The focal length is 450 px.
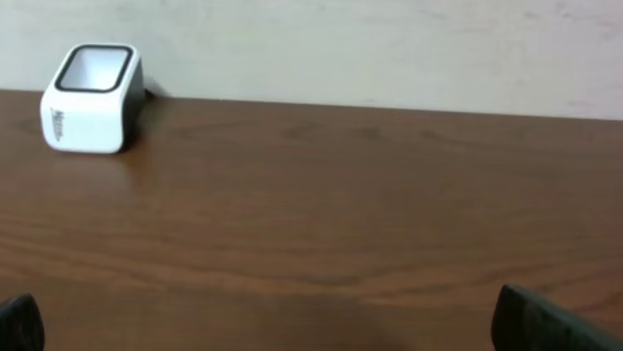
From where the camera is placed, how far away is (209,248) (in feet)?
1.16

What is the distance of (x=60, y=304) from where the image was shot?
0.29 m

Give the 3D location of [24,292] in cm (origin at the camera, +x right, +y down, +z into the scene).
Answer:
(-20.5, 8.4, 29.8)

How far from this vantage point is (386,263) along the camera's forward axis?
0.35m

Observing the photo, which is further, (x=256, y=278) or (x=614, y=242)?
(x=614, y=242)

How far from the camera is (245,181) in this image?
1.421ft

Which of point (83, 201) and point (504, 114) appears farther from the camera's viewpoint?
point (504, 114)

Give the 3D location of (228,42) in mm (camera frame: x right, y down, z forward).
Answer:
(-104, -166, 547)

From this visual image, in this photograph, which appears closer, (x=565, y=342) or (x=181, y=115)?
(x=565, y=342)

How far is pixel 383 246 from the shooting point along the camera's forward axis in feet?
1.21

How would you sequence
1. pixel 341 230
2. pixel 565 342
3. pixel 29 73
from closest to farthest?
pixel 565 342 → pixel 341 230 → pixel 29 73

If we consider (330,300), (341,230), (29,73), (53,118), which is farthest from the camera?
(29,73)

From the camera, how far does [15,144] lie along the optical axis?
0.46 meters

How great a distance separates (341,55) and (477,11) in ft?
0.52

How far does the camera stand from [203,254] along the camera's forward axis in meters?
0.34

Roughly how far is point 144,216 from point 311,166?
0.571 ft

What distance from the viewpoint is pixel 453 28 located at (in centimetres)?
54.3

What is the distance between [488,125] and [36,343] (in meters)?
0.56

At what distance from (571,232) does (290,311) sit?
0.25 m

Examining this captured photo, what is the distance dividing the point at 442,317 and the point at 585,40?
0.42 meters

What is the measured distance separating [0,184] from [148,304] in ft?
0.74

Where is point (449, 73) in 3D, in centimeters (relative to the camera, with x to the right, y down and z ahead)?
(16.9, -12.6, 57.4)

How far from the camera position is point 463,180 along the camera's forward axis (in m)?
0.46
